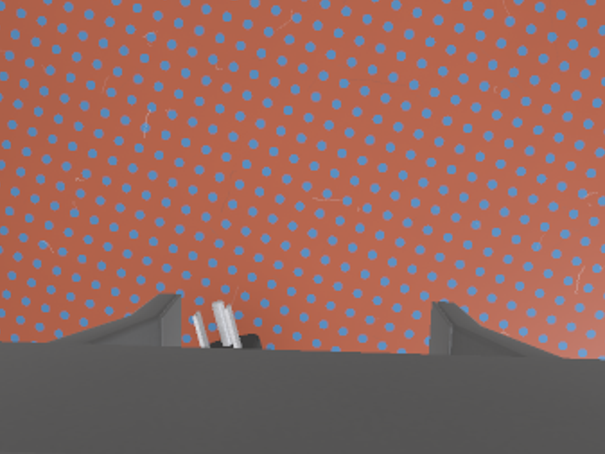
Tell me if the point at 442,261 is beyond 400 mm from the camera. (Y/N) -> N
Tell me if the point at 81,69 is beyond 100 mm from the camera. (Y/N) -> Y
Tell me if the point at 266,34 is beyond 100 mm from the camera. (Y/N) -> Y
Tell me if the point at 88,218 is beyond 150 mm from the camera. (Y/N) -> Y
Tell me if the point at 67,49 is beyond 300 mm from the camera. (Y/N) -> N
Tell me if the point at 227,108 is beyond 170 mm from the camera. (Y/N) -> Y
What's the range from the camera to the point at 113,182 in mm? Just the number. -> 242
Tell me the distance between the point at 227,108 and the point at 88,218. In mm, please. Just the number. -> 76
